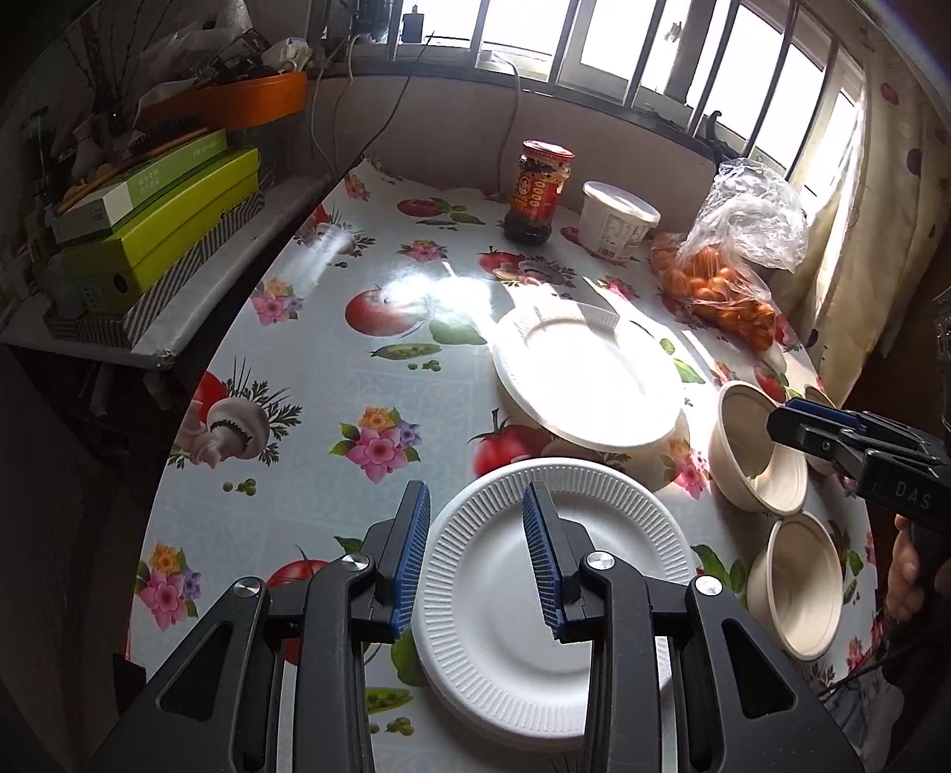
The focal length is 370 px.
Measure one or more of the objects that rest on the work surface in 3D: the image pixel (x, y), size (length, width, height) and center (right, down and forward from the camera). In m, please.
1. white paper plate: [592, 377], [0.168, 0.165, 0.020], [0.100, -0.015, 0.305] m

